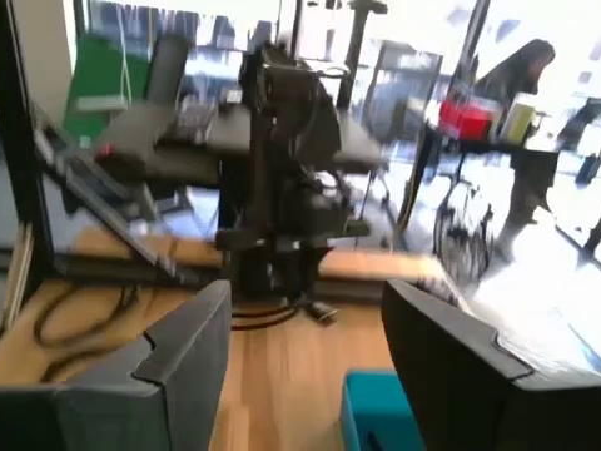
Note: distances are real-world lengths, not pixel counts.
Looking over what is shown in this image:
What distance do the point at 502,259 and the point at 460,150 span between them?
96.5 cm

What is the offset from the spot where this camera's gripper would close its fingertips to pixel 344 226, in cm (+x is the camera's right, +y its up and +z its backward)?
(4.5, 1.8, -34.1)

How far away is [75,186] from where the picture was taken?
59.7cm

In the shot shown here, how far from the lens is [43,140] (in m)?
0.566

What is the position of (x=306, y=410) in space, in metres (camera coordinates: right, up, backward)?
(0.007, -0.248, -0.545)

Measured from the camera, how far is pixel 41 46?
304.4cm

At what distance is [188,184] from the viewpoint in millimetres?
1007

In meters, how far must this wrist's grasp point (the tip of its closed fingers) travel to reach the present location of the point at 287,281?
0.381

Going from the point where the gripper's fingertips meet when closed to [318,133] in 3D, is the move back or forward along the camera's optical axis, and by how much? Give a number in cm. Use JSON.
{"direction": "forward", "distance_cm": 29.8}

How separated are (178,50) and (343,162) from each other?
1021 mm

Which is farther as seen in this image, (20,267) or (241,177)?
(241,177)

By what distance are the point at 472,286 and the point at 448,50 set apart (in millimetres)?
1924

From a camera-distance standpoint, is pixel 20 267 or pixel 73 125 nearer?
pixel 20 267

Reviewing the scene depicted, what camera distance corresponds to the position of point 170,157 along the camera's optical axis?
1.068 meters

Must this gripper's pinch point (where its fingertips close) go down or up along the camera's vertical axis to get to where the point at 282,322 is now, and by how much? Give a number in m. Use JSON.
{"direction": "down", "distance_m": 0.146}

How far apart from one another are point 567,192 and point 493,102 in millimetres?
1988

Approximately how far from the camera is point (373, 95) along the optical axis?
3215 mm

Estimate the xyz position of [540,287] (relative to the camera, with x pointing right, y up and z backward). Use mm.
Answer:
(1488, -387, -2611)

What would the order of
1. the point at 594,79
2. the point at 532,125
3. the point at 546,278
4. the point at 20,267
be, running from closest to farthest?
1. the point at 20,267
2. the point at 532,125
3. the point at 546,278
4. the point at 594,79

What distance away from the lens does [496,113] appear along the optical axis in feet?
7.480

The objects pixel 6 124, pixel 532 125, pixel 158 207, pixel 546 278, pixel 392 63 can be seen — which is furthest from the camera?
pixel 392 63

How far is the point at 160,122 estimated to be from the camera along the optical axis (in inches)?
51.56

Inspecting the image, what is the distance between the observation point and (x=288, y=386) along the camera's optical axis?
1.884 ft

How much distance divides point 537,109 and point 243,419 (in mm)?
2335

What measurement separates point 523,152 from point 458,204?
693 millimetres

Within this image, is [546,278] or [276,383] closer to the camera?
[276,383]

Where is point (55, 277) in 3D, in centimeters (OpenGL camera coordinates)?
(-42.6, -9.0, -67.6)
